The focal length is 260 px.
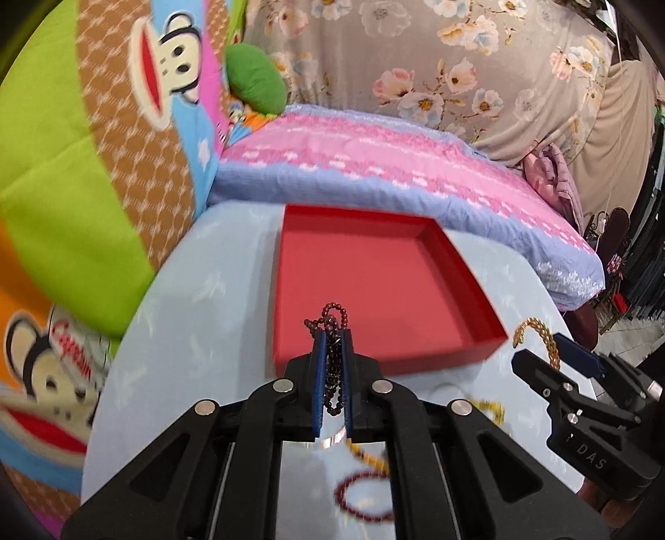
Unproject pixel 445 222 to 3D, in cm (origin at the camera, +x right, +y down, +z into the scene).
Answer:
(23.8, -10.0, 49.5)

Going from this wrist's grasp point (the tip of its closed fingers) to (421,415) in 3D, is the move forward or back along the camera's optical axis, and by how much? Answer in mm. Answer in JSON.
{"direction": "back", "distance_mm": 75}

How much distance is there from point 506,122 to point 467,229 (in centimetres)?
94.6

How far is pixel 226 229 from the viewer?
0.368 m

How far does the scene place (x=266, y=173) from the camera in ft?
1.507

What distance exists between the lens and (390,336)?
0.271 metres

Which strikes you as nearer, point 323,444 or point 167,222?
point 323,444

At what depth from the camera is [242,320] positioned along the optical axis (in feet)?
0.852

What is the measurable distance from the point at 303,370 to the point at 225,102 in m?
0.668

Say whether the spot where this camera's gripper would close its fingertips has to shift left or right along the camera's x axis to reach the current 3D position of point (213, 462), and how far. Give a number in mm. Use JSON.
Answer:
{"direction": "left", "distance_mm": 29}

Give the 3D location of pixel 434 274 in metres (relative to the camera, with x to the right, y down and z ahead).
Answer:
(0.151, 0.007, 0.359)

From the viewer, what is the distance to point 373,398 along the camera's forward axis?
67mm

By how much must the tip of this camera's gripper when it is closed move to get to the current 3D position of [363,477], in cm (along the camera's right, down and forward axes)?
(2.6, 13.8, 3.0)

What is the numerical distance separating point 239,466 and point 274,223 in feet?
1.254

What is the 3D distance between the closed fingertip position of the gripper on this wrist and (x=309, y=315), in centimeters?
14.9

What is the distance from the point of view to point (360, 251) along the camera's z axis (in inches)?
14.70

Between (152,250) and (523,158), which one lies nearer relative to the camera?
(152,250)

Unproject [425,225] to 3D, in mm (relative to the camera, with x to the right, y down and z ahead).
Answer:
(154, -74, 401)

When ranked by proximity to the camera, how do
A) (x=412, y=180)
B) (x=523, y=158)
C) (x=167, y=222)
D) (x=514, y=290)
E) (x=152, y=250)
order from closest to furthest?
(x=152, y=250) → (x=167, y=222) → (x=514, y=290) → (x=412, y=180) → (x=523, y=158)

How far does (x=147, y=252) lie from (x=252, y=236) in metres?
0.158

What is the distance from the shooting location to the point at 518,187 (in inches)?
32.64

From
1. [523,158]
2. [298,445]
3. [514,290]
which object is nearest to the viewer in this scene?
[298,445]

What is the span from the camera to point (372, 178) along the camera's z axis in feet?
1.653

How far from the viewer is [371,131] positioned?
843mm

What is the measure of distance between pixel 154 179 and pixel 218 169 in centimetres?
21.0

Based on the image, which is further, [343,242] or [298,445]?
[343,242]

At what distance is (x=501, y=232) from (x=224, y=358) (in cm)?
59.6
